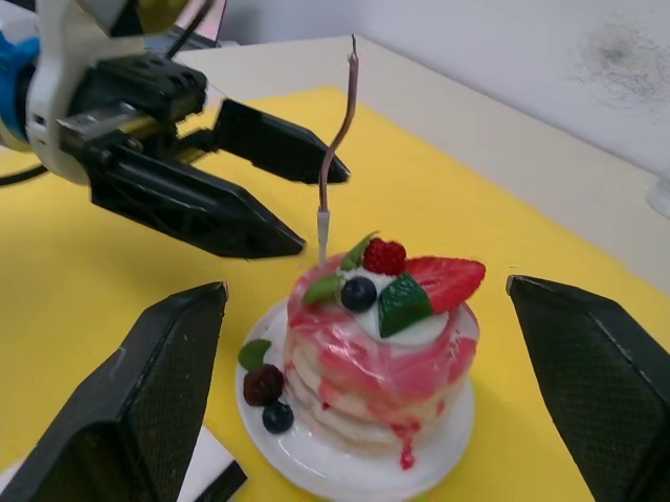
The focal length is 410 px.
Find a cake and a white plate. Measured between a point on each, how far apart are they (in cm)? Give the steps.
Cake: pixel (382, 329), depth ~ 15.4 cm
White plate: pixel (331, 473), depth ~ 17.3 cm
Difference across the image ~ 6.8 cm
Depth difference = 17.3 - 15.4 = 1.9 cm
Distance = sqrt(difference across the image**2 + depth difference**2) = sqrt(6.8**2 + 1.9**2) = 7.1 cm
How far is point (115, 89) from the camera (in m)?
0.16
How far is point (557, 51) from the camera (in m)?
0.56
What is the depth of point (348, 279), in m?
0.17
